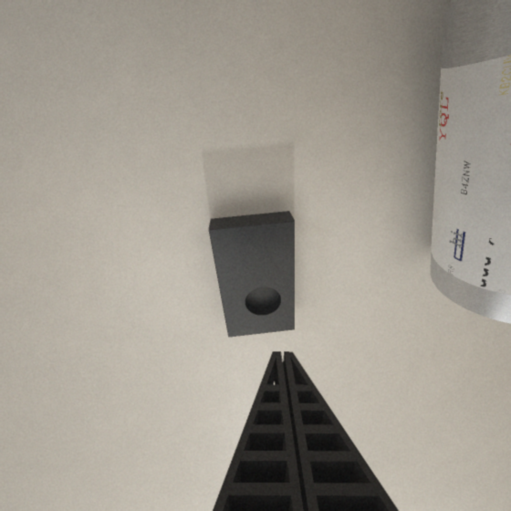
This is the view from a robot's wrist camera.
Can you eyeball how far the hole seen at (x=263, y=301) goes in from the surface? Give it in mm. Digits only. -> 7
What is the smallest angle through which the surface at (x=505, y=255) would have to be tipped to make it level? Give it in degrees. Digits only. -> 54
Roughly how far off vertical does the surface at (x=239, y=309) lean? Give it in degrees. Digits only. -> 90
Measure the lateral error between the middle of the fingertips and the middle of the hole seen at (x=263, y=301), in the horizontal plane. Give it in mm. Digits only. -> 12
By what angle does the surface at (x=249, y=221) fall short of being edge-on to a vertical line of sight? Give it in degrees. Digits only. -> 1
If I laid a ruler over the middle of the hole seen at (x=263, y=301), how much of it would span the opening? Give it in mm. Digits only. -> 20
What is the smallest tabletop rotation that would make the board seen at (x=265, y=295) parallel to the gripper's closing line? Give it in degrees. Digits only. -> 85
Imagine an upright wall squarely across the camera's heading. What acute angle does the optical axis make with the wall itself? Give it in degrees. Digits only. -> 30
